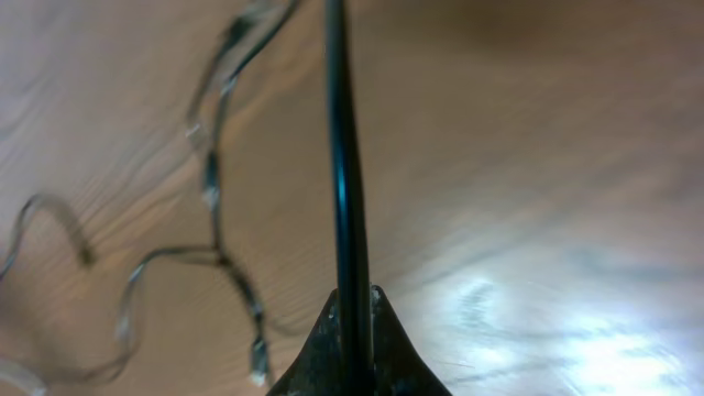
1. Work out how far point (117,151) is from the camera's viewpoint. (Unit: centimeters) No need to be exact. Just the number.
34
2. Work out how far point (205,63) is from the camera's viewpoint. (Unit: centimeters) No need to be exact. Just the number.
27
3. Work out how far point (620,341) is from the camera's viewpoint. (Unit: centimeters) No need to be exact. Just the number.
19
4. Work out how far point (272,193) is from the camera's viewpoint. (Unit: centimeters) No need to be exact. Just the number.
27
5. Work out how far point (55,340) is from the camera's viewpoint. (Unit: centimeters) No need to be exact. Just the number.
47
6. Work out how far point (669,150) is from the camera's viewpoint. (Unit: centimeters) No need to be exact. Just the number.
16
